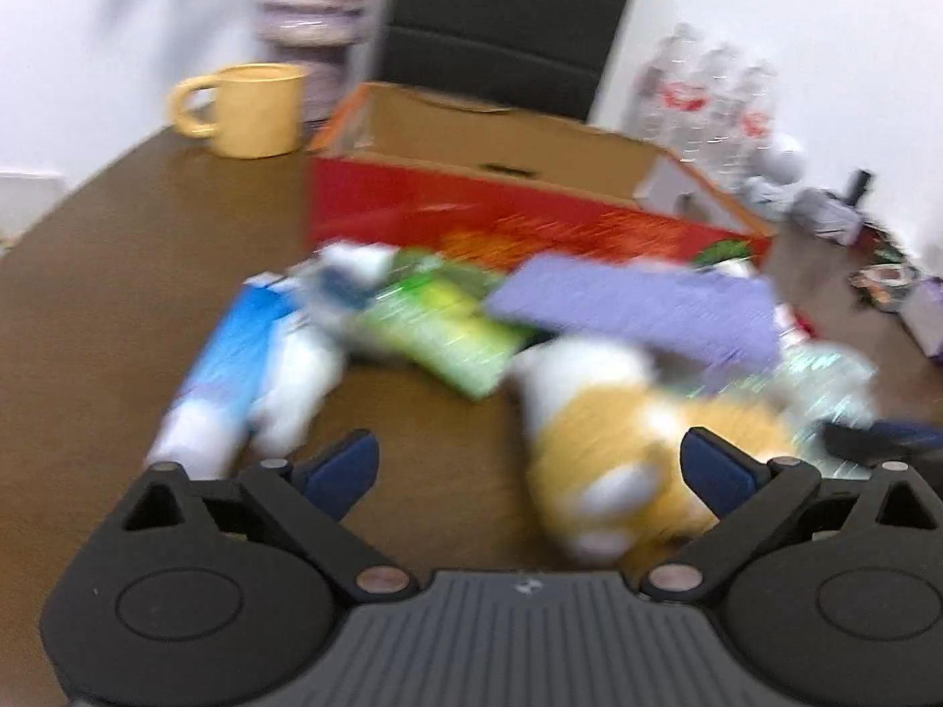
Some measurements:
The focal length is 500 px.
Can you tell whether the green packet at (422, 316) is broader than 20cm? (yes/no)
no
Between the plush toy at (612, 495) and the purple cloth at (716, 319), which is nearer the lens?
Looks like the plush toy.
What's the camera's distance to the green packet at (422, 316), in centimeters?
Approximately 21.2cm.
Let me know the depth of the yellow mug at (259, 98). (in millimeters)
Its depth is about 365mm.
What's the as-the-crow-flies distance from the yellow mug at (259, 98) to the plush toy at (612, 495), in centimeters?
~42.0cm
